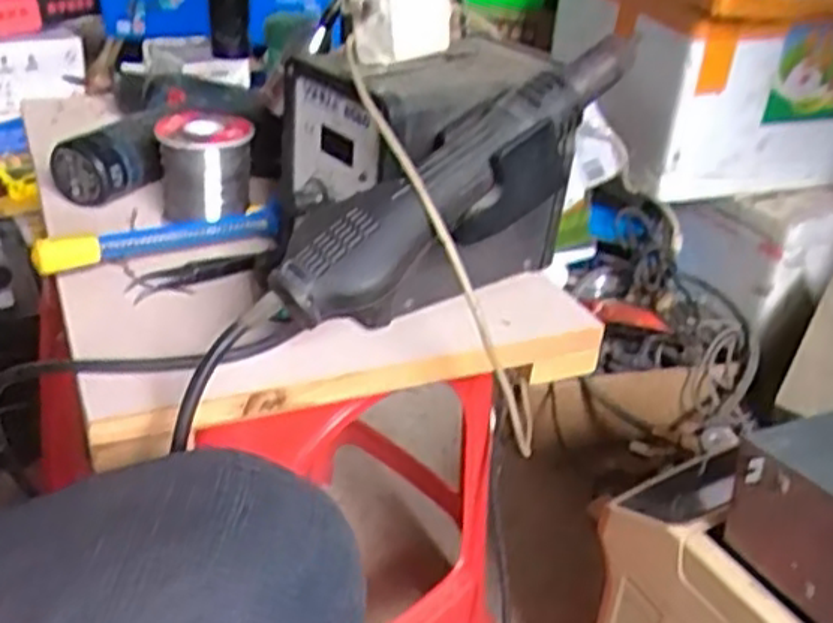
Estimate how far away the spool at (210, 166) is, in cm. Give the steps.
Edge pixels: (202, 110), (202, 220)
True size ~ 7.5 cm
Size in pixels = 220 - 110 = 110 px
Focal length ~ 860 px
Distance from the camera = focal length * true size / size in pixels = 860 * 7.5 / 110 = 58.6 cm
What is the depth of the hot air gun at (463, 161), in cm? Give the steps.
Edge pixels: (294, 319), (632, 41)
True size ~ 21.7 cm
Size in pixels = sqrt((632 - 294)**2 + (319 - 41)**2) = 438 px
Distance from the camera = focal length * true size / size in pixels = 860 * 21.7 / 438 = 42.6 cm
